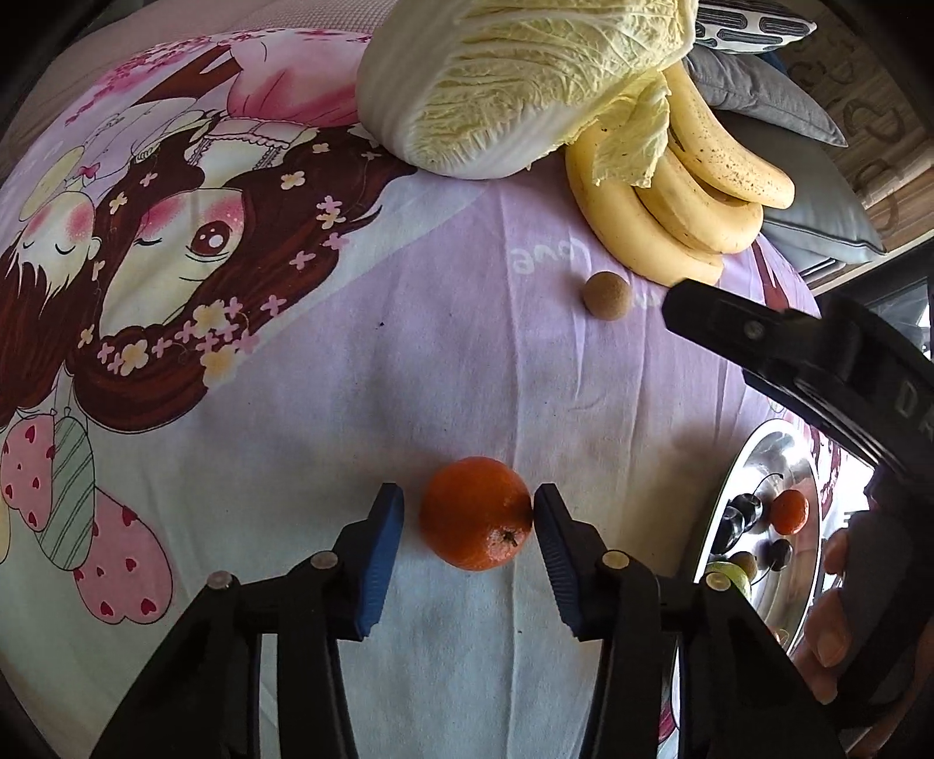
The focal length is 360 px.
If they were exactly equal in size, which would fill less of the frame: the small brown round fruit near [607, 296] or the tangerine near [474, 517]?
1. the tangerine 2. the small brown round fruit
2
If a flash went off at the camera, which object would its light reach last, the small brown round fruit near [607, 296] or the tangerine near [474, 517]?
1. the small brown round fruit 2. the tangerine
1
